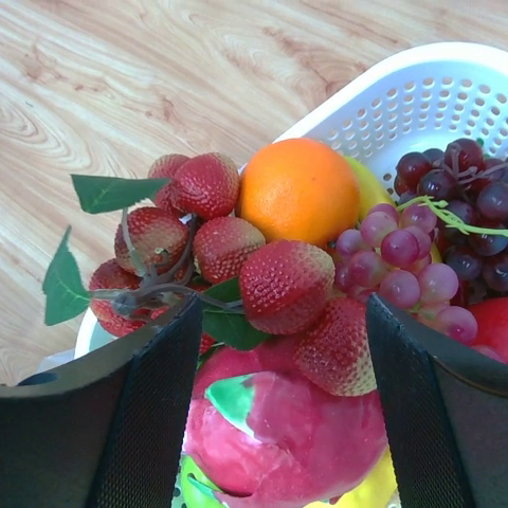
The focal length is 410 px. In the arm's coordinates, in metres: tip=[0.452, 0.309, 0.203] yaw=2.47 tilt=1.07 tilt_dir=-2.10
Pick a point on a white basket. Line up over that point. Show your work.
White basket: pixel (434, 94)
Going straight down, the gripper lands at: (284, 308)
Error right in the image ~ 0.072 m
Error up in the image ~ 0.148 m
Image right, in the arm's axes = (cos(yaw), sin(yaw)) = (cos(2.47), sin(2.47)) = (-0.783, 0.622)
Image up, in the arm's axes = (-sin(yaw), cos(yaw)) = (-0.622, -0.783)
Move = error right * image right + error up * image up = 0.072 * (-0.783, 0.622) + 0.148 * (-0.622, -0.783) = (-0.148, -0.071) m
Goal = tip + move = (0.452, 0.309) + (-0.148, -0.071) = (0.304, 0.238) m
Distance to move = sqrt((-0.148)**2 + (-0.071)**2) = 0.164 m
Lined up to begin with (within 0.02 m)? 0.164 >= 0.02, so no
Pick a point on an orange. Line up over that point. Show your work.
Orange: pixel (300, 193)
Going straight down, the gripper lands at: (284, 308)
Error right in the image ~ -0.006 m (as if seen from straight overhead; perspective puts the point's pixel right of the landing spot)
Error up in the image ~ 0.062 m
Image right, in the arm's axes = (cos(yaw), sin(yaw)) = (cos(2.47), sin(2.47)) = (-0.783, 0.622)
Image up, in the arm's axes = (-sin(yaw), cos(yaw)) = (-0.622, -0.783)
Move = error right * image right + error up * image up = -0.006 * (-0.783, 0.622) + 0.062 * (-0.622, -0.783) = (-0.034, -0.052) m
Goal = tip + move = (0.452, 0.309) + (-0.034, -0.052) = (0.418, 0.257) m
Distance to move = sqrt((-0.034)**2 + (-0.052)**2) = 0.062 m
Lined up to begin with (within 0.02 m)? 0.062 >= 0.02, so no
